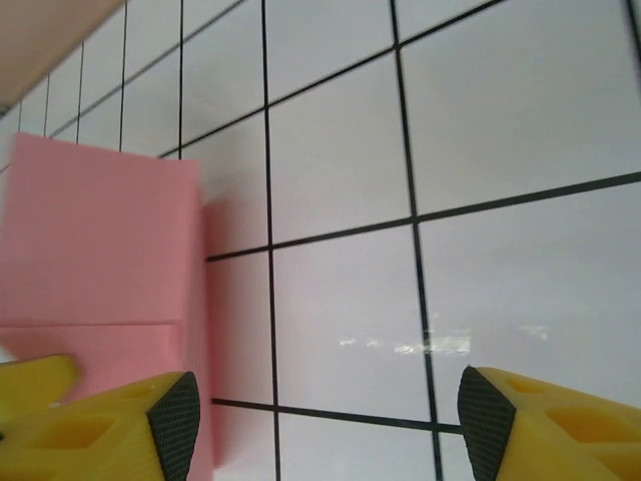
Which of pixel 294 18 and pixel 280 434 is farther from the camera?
pixel 294 18

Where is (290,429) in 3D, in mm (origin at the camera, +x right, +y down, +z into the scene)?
(-17, 109, 233)

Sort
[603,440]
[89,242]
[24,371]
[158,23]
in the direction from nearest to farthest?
[603,440] → [24,371] → [89,242] → [158,23]

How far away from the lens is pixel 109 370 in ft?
0.641

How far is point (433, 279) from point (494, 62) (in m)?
0.108

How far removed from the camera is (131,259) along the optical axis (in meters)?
0.210

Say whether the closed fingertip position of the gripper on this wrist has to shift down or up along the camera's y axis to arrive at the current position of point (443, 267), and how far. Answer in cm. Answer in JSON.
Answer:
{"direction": "up", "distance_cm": 2.4}

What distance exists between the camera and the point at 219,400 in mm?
271

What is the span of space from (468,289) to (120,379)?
17.6cm

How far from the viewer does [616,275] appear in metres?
0.152

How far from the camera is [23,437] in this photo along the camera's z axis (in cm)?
6.3

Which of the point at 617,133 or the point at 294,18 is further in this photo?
the point at 294,18

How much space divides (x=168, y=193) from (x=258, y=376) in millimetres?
126

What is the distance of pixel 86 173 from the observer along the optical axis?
0.707 ft

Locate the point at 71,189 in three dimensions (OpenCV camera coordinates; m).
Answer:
(-0.133, -0.029, 0.210)

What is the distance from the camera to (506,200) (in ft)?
0.585

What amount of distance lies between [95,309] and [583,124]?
0.787 ft

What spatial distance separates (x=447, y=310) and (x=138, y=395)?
14.7 cm

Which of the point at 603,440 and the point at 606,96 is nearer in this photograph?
the point at 603,440

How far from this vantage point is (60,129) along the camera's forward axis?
491mm

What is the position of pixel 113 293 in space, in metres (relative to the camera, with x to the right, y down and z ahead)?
(-0.106, 0.025, 0.202)

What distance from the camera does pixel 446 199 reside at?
194 millimetres

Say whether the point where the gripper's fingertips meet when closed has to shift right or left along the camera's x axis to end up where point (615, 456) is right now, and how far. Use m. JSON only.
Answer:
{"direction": "right", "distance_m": 0.041}

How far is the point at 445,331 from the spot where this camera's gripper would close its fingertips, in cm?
11.1

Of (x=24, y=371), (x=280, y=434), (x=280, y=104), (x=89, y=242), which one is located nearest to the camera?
(x=24, y=371)

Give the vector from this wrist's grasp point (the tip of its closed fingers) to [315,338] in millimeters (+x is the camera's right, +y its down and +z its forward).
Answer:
(-5, 20, 137)

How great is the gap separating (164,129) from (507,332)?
31.7 cm
